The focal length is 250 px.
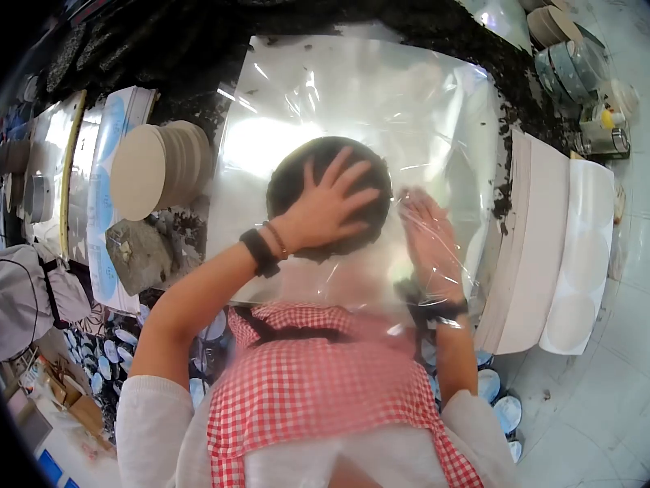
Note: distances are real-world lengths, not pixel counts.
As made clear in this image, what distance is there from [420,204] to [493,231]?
0.196 meters

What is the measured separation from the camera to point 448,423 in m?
0.227

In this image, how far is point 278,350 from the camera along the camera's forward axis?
0.769 ft

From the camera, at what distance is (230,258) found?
0.955 ft

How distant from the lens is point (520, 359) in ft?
2.226

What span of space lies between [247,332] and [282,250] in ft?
0.585

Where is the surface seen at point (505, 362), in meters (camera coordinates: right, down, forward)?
(0.731, 0.498, 0.749)

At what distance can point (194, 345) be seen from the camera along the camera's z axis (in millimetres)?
787

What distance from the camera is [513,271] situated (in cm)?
41.6

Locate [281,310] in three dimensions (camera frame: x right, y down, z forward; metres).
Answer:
(-0.073, 0.108, 0.398)

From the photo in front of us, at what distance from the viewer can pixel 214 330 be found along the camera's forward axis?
763 millimetres

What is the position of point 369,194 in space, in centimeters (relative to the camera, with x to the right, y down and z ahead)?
(6.0, -6.8, 33.8)

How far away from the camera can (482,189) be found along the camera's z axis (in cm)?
42.1

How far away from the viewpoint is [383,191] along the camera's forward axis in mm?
336
